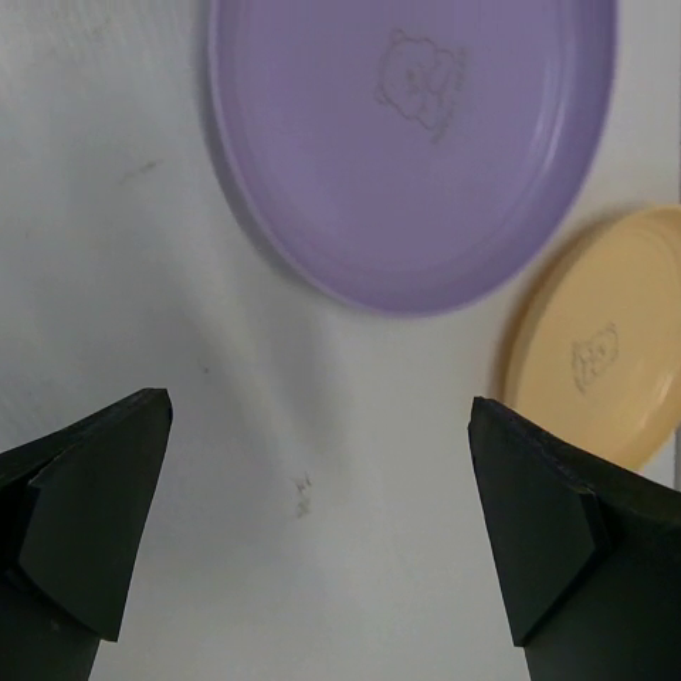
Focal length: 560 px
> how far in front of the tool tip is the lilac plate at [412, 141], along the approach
Approximately 14.7 cm.
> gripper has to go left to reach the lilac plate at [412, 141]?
No.
